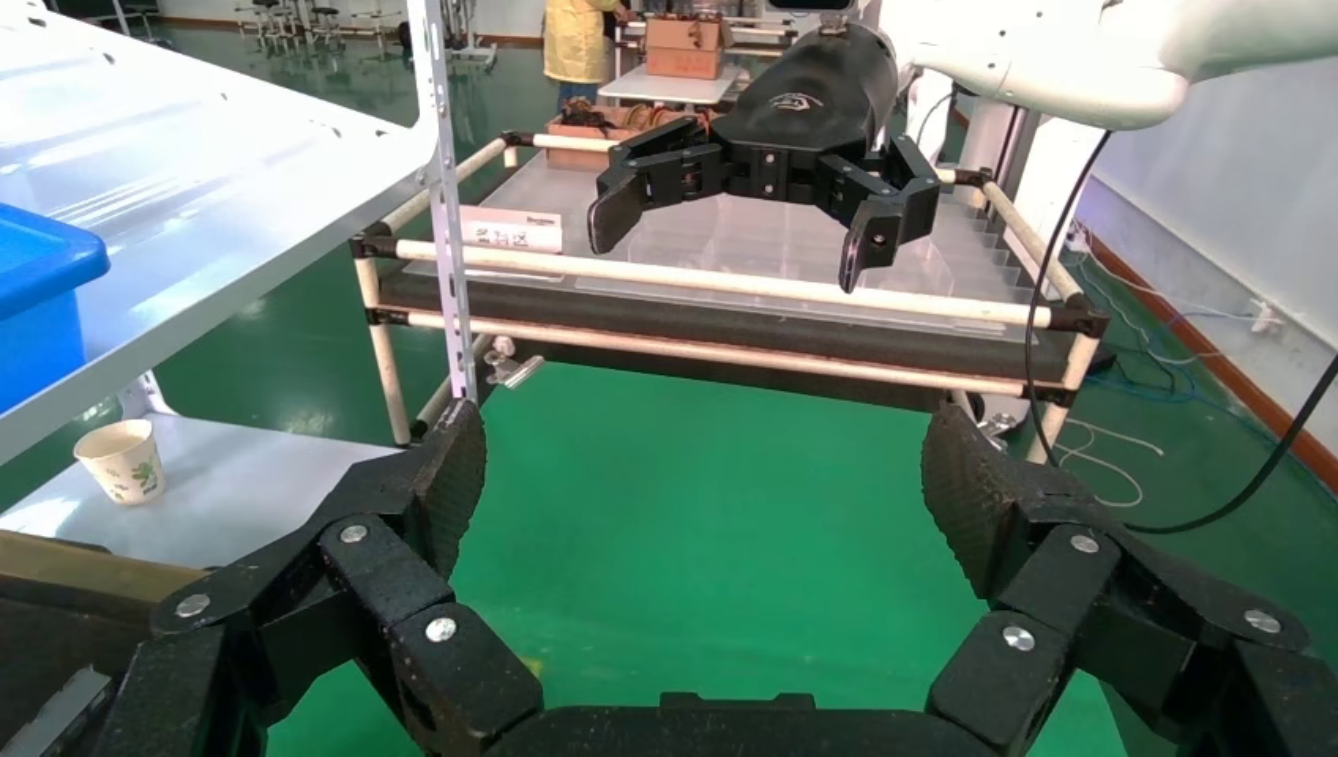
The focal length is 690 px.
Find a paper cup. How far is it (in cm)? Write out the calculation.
Pixel: (119, 448)
Edges: (109, 424), (129, 504)
Apparent span = √((129 - 109)² + (504 - 424)²) = 82 px
Real span ≈ 9.5 cm
Depth = focal length · real span / apparent span = 690 · 9.5 / 82 = 79.9 cm
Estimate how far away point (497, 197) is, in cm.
135.1
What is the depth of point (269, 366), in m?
2.157
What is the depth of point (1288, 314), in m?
1.964
